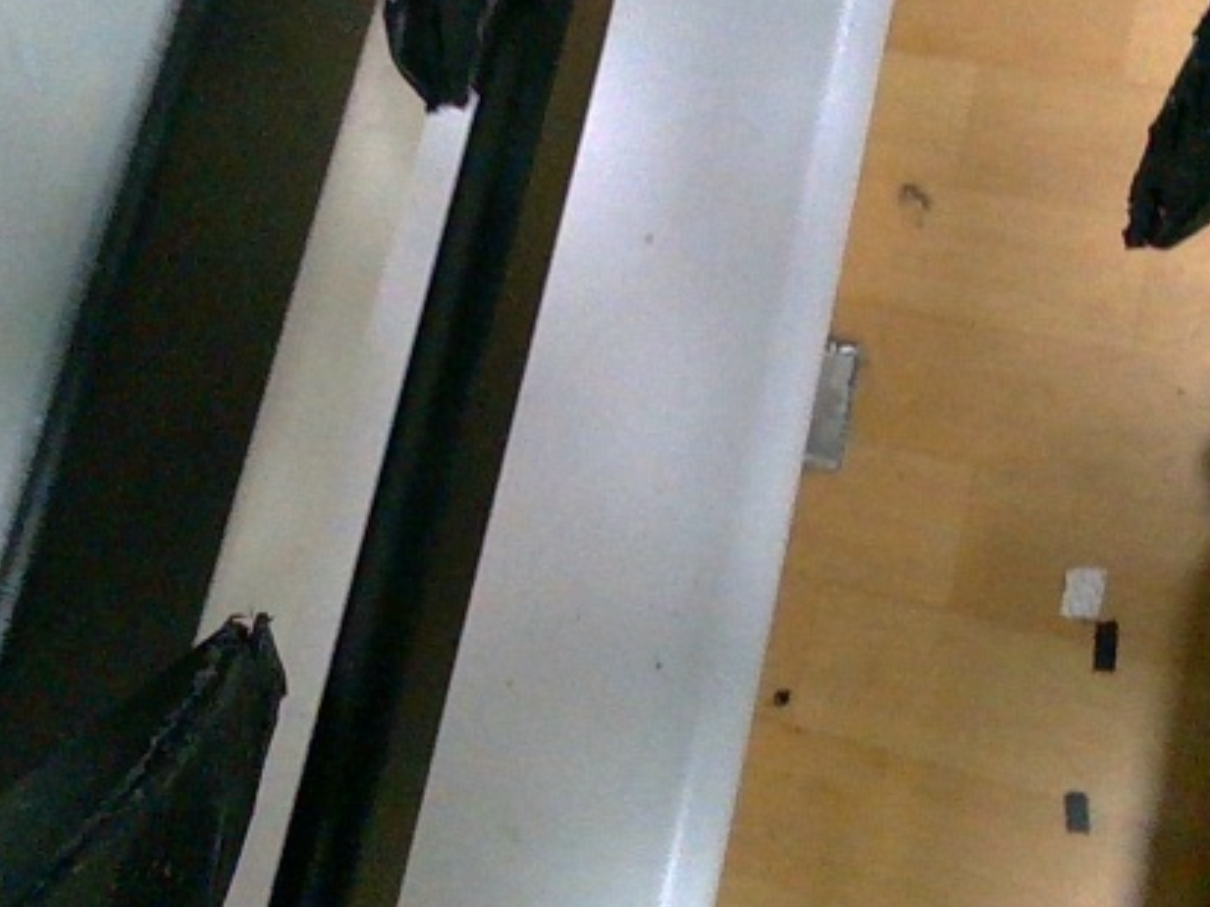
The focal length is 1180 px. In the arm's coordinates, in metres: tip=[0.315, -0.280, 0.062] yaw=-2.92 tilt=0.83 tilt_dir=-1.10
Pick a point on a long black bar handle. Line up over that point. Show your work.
Long black bar handle: at (451, 431)
Going straight down, the gripper lands at: (906, 714)
Gap right in the picture ~ -0.021 m
Gap up in the picture ~ 0.016 m
Picture right, in the arm's axes = (cos(yaw), sin(yaw)) = (cos(-2.92), sin(-2.92)) = (-0.976, -0.220)
Picture up, in the arm's axes = (-sin(yaw), cos(yaw)) = (0.220, -0.976)
Move = gap right * picture right + gap up * picture up = -0.021 * (-0.976, -0.220) + 0.016 * (0.220, -0.976) = (0.024, -0.011) m
Target = tip + move = (0.315, -0.280) + (0.024, -0.011) = (0.339, -0.291) m
Length of the move = sqrt(0.024**2 + (-0.011)**2) = 0.026 m
Lined up before moving (within 0.02 m)? 0.026 >= 0.02, so no
